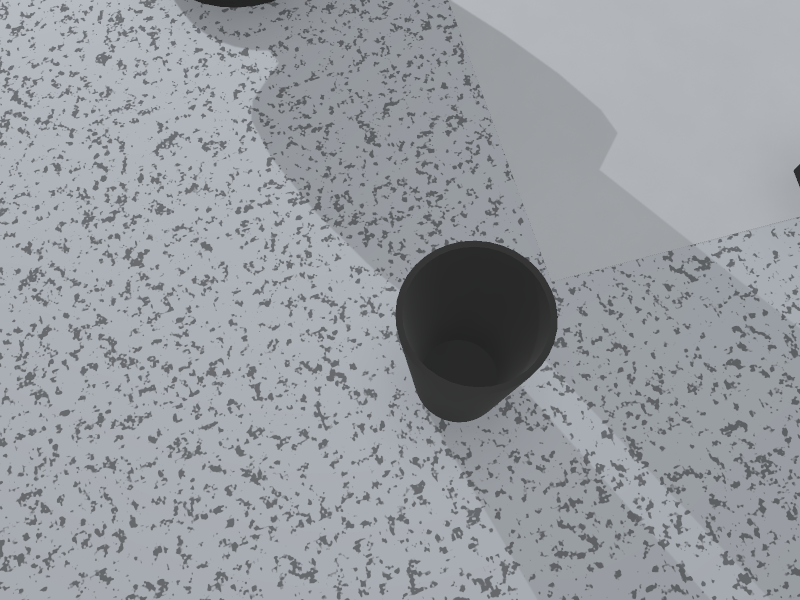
Between point (270,490) and point (407,305), the one that lies farther from the camera is point (270,490).
The distance between the camera and the cup at (473,326) comes out to 17.0 inches.
From where the picture was taken, point (144,48) is about 20.6 inches away.
The actual distance between the cup at (473,326) and point (440,282) is close to 2.3 inches.
Taking depth into account, point (144,48) and point (515,267) are 12.1 inches apart.
Looking through the camera, point (541,312) is about 14.1 inches away.
The distance of point (375,418) from point (407,305) is about 4.1 inches.
